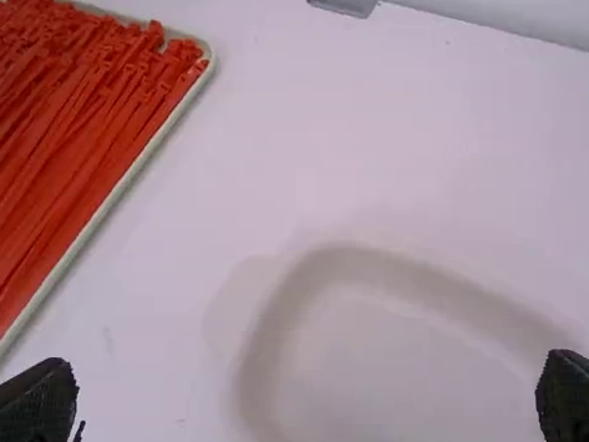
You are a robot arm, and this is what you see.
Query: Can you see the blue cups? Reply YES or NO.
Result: NO
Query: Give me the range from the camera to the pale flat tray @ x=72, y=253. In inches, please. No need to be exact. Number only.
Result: 13
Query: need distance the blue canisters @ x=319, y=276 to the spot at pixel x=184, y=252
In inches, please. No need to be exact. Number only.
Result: blue canisters not found
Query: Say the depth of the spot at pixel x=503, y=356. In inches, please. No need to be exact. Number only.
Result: 11
